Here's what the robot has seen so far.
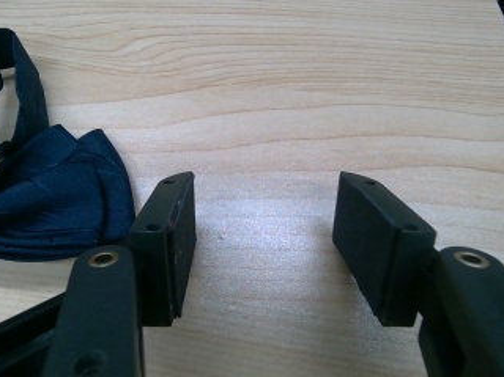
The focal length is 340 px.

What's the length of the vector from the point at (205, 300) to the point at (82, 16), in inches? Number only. 6.0
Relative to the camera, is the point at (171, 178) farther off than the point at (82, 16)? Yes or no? No.
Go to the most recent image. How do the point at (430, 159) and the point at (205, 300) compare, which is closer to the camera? point at (205, 300)
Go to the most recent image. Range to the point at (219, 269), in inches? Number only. 4.2
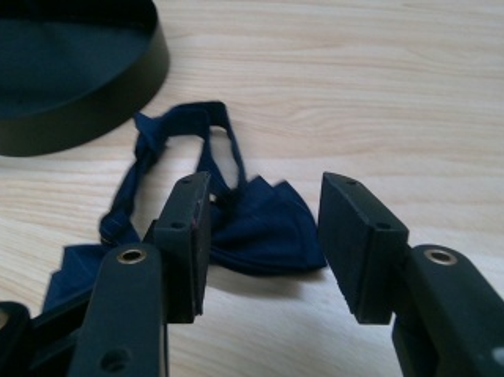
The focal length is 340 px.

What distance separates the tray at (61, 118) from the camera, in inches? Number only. 7.1
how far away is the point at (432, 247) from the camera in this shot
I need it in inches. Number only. 2.9
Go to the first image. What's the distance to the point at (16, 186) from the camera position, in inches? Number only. 3.9
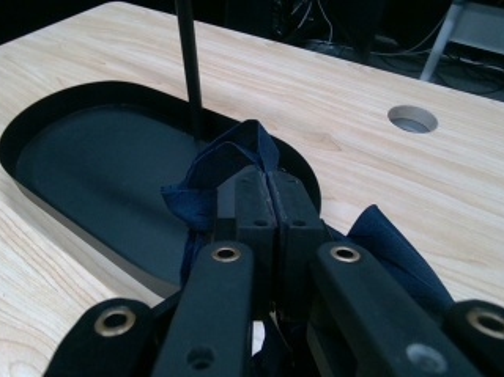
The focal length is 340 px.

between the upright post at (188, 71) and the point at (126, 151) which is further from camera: point at (126, 151)
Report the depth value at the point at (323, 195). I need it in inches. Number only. 11.3
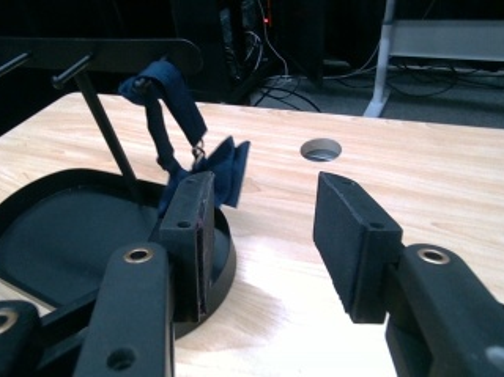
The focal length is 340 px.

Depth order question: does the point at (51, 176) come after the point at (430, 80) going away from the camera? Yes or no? No.
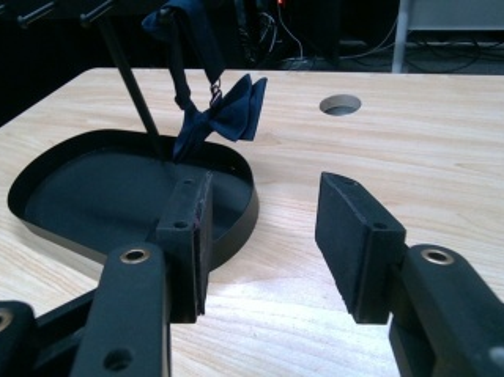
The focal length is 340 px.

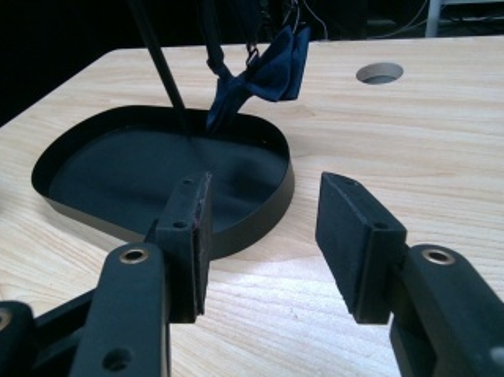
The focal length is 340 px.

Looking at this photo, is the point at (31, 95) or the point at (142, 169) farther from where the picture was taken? point at (31, 95)
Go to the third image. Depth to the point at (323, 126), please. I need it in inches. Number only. 13.9
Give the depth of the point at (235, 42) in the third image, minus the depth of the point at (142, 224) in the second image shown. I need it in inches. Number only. 12.6
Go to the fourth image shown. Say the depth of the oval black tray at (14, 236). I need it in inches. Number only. 15.0
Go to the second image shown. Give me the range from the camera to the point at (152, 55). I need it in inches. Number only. 8.1
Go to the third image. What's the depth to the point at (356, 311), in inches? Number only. 2.2
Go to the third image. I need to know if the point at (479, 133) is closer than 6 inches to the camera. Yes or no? No.
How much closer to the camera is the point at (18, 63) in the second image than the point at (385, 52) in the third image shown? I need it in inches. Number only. 60.9
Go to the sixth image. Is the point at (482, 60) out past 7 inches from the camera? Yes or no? Yes.
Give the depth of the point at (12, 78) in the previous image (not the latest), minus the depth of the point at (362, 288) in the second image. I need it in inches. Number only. 34.4
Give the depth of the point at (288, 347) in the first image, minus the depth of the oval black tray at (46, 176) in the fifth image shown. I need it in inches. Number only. -12.8
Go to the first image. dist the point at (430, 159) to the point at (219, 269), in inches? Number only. 3.5
